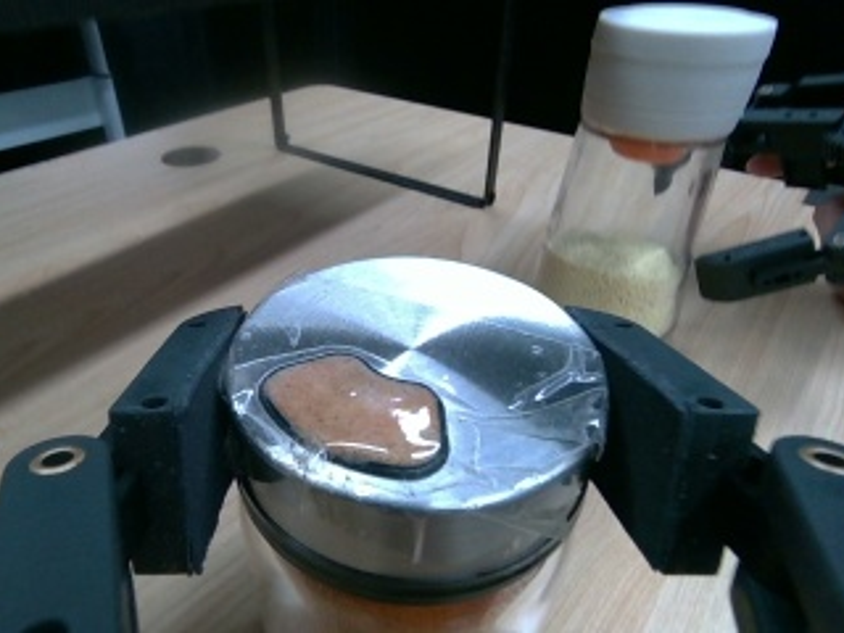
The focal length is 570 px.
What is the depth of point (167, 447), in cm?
7.1
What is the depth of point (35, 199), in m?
0.38
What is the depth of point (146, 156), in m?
0.45
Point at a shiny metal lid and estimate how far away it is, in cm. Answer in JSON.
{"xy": [418, 396], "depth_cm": 7.9}
